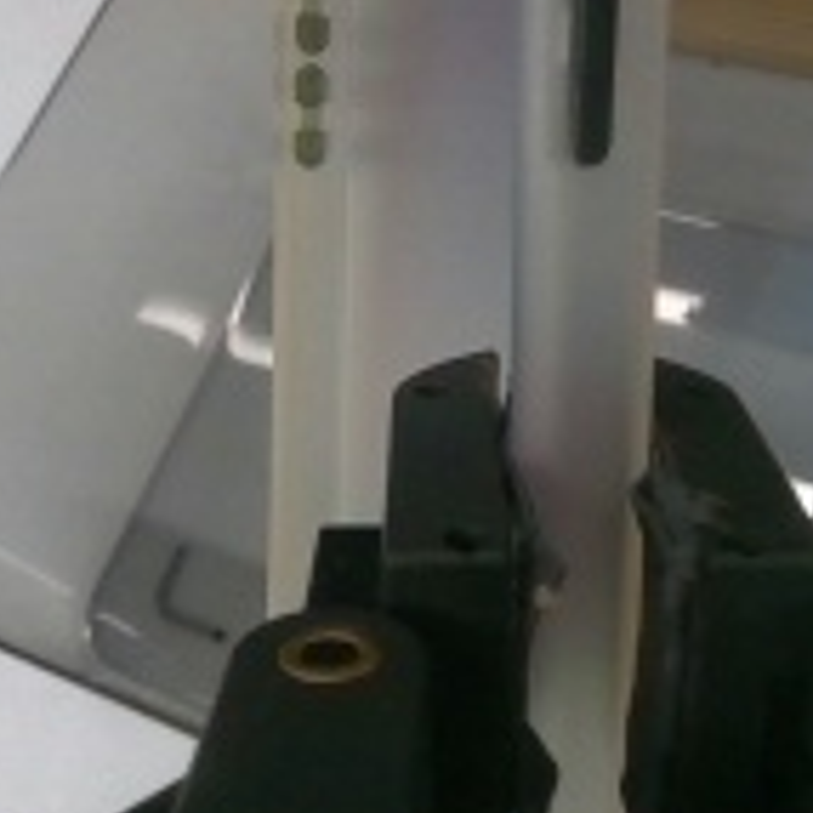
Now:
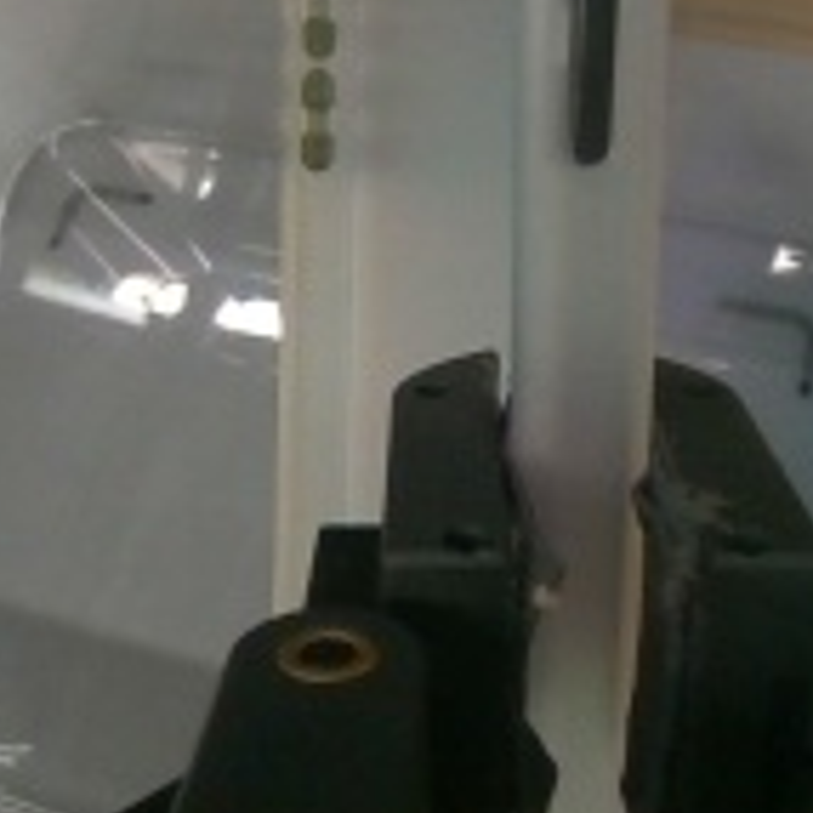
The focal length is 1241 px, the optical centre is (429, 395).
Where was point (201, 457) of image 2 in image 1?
hidden
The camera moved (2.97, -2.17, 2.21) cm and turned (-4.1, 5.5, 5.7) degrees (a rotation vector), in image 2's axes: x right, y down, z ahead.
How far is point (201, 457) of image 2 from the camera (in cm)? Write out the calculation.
In image 1: hidden, so can't triangulate
Depth: about 28.7 cm
